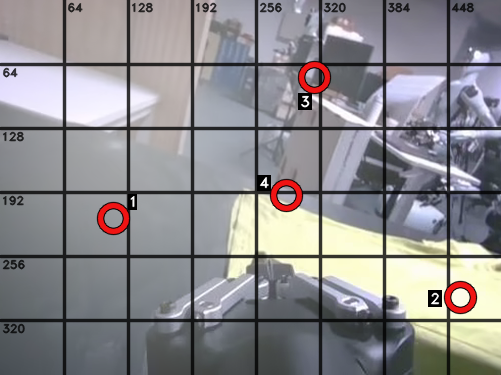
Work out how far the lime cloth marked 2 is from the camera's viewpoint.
Approximately 43.7 centimeters.
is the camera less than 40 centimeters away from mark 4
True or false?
False.
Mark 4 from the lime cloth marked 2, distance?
Approximately 30.2 centimeters.
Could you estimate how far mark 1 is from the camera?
Approximately 37.5 centimeters.
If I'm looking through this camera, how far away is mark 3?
Approximately 229.0 centimeters.
